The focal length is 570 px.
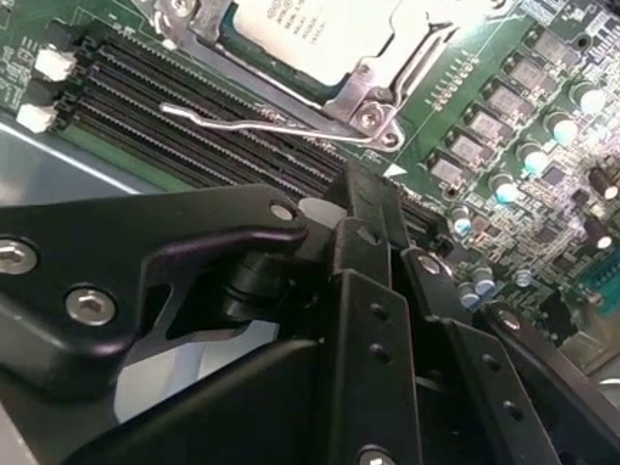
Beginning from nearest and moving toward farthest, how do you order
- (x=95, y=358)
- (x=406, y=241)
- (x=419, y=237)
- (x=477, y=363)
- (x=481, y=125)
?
1. (x=95, y=358)
2. (x=477, y=363)
3. (x=406, y=241)
4. (x=481, y=125)
5. (x=419, y=237)

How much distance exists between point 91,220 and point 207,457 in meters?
0.040

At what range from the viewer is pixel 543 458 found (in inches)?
2.99

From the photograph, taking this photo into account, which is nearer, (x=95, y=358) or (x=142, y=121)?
(x=95, y=358)

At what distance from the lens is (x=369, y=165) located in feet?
0.687

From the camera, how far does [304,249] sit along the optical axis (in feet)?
0.372

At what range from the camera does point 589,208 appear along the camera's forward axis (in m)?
0.216

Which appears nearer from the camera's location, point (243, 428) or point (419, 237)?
point (243, 428)

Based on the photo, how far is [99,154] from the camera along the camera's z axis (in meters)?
0.210

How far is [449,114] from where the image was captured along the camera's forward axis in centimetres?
19.6

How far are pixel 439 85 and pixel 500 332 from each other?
105mm

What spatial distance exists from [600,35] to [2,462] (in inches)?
7.62

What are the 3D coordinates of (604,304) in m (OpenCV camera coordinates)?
(0.122, 0.030, 0.231)

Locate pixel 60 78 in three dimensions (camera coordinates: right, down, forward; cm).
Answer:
(-7.8, -4.8, 17.8)

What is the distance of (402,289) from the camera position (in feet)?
0.386

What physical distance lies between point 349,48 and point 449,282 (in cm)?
9.0

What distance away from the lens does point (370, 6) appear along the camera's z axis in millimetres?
170
